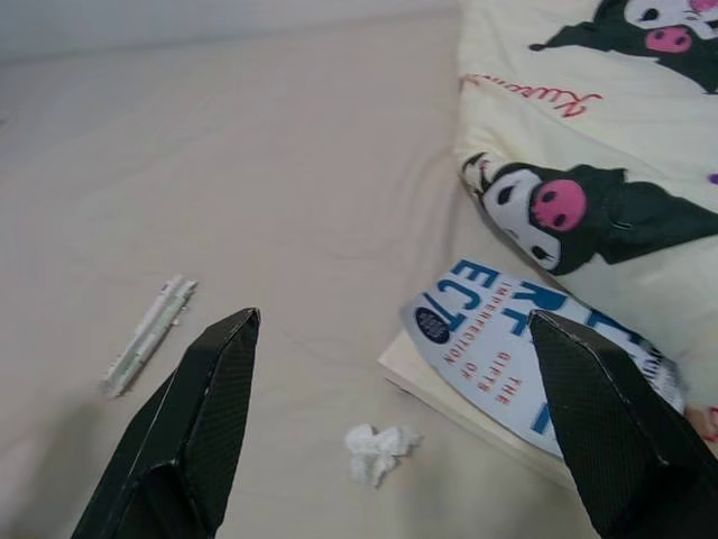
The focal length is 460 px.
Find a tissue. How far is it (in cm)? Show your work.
Position in the image: (375, 451)
Edges: (351, 472), (393, 427)
Span in the image = √((393 − 351)² + (472 − 427)²) = 62 px
True span ≈ 4.8 cm
Distance from the camera = focal length × true span ÷ span in the image = 460 × 4.8 ÷ 62 = 35.6 cm
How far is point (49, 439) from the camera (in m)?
0.45
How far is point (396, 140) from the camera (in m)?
0.60
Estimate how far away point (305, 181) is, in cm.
59.7
